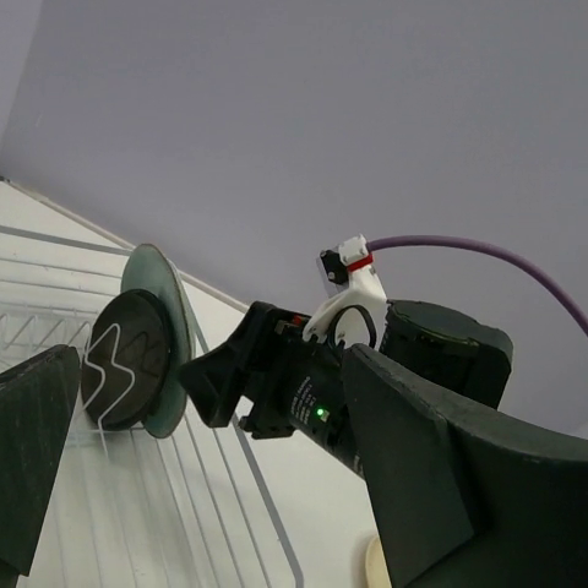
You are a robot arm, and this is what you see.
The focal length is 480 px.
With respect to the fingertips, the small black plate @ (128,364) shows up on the left side of the frame.
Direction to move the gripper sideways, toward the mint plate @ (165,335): left.
